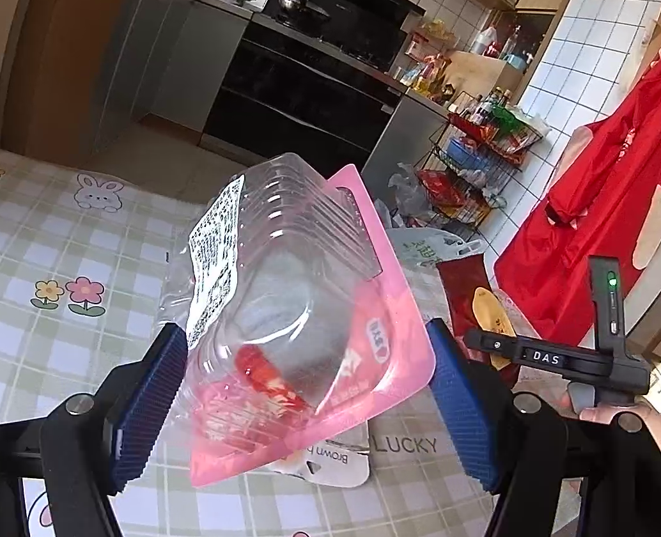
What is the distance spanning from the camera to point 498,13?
2044 mm

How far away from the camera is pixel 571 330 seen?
0.939 meters

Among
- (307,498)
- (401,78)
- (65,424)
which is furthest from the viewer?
(401,78)

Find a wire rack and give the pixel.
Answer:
(483, 167)

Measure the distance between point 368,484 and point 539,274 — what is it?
99.6cm

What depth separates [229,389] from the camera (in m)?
0.138

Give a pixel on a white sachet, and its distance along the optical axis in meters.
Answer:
(336, 465), 0.337 meters

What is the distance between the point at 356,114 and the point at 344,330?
6.779ft

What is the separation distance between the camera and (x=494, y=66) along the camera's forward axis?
1759mm

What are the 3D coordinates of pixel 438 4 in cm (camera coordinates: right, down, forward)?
(76.9, -173.8, 214.4)

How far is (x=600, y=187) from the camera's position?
898 millimetres

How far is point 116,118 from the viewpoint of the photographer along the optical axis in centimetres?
135.6

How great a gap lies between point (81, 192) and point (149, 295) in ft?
0.688

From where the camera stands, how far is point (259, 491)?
0.932ft

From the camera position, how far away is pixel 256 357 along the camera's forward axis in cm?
13.9

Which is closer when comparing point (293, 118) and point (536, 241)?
point (536, 241)

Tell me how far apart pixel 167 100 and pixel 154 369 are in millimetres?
2145

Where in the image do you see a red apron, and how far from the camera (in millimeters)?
(617,205), 822 millimeters

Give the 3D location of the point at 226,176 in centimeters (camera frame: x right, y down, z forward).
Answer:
(-51.8, -45.4, 187.9)

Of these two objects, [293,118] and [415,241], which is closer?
[415,241]
